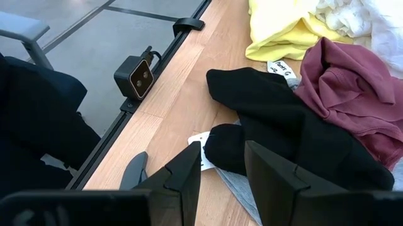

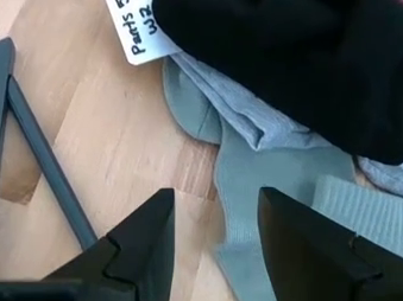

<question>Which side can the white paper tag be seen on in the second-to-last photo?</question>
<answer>Right</answer>
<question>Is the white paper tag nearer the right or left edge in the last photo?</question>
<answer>Left</answer>
